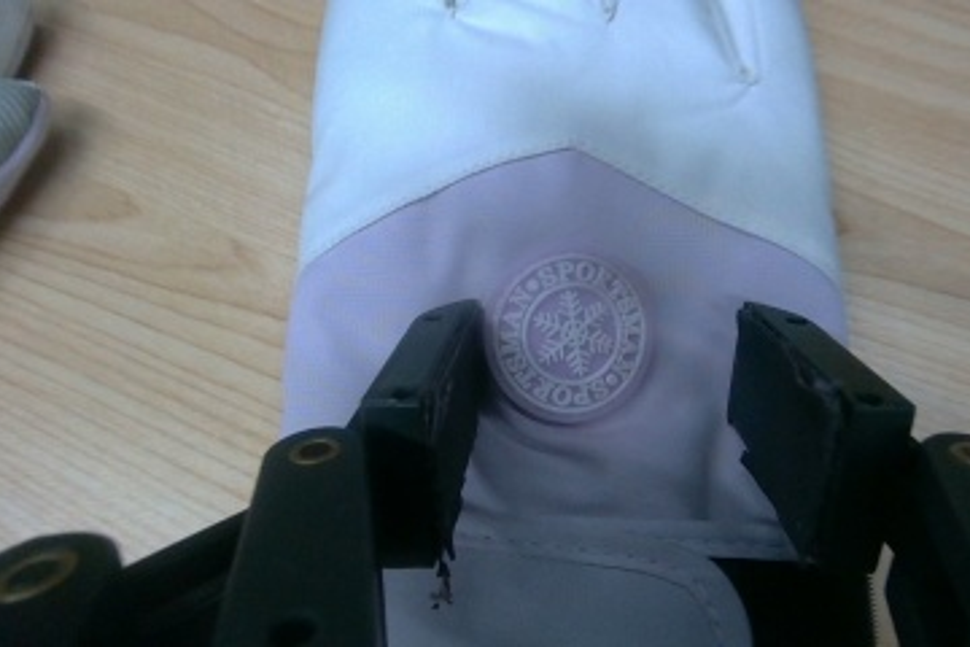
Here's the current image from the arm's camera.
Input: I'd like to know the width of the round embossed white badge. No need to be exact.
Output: 26 mm
